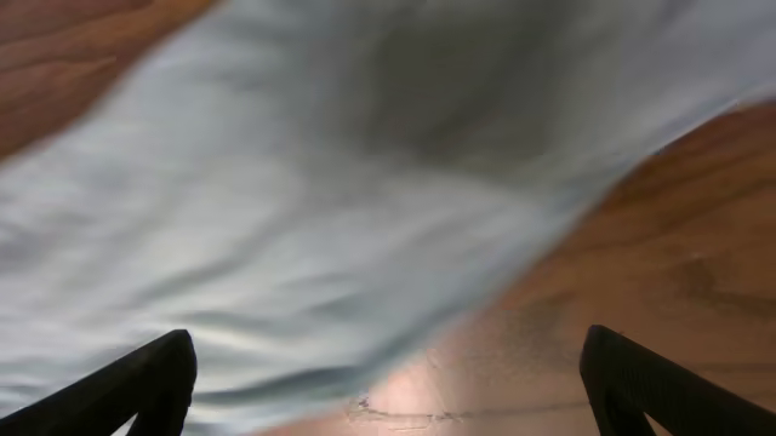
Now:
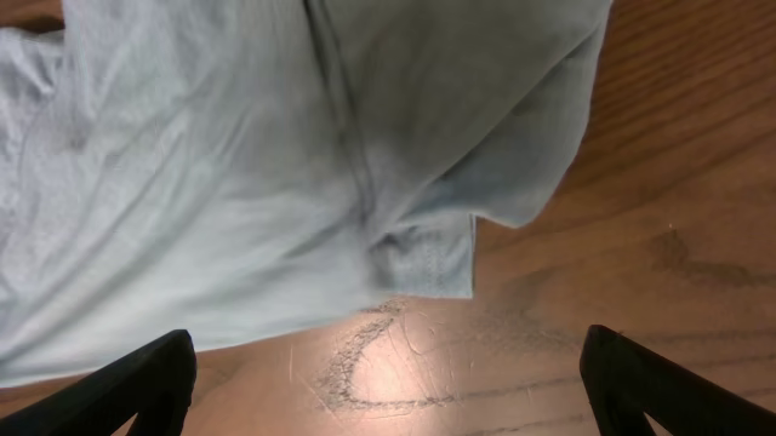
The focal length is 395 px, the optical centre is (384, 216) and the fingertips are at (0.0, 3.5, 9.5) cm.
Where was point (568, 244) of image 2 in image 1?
[592, 268]
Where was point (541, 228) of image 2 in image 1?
[567, 250]
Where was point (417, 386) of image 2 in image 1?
[435, 401]
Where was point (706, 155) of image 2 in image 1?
[730, 187]
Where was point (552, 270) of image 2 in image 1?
[576, 293]
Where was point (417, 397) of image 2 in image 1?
[435, 412]
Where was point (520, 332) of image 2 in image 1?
[541, 352]
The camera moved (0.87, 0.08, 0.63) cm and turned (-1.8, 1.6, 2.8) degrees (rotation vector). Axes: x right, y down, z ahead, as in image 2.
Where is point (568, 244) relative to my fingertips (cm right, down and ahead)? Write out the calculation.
Match in image 1: (592, 268)
Lens distortion: small, but the shift is too small to rely on once the turn is undone
Depth ≈ 18.1 cm
Right of the camera = (x - centre x) × depth / focal length = (568 - 384) × 18.1 / 395 = 8.4 cm
Down from the camera = (y - centre y) × depth / focal length = (244 - 216) × 18.1 / 395 = 1.3 cm
Offset = (right, down, depth) - fingertips = (8.4, 1.3, 18.1) - (0.0, 3.5, 9.5) = (8.4, -2.2, 8.6) cm
Would closing now pinch that exact spot? no
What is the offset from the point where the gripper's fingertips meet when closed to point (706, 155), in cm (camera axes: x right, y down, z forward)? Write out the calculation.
Match in image 1: (730, 187)
Lens distortion: small
With the camera's turn undone = (730, 187) rotated by (1.8, -1.6, -2.8) degrees = (710, 159)
Shift in x = 710 - 706 = 4 px, too small to triangulate
Depth ≈ 16.9 cm
Right of the camera ≈ 14.0 cm
Down from the camera ≈ -2.6 cm
Offset = (right, down, depth) - fingertips = (14.0, -2.6, 16.9) - (0.0, 3.5, 9.5) = (14.0, -6.1, 7.4) cm
Would closing now pinch that exact spot? no
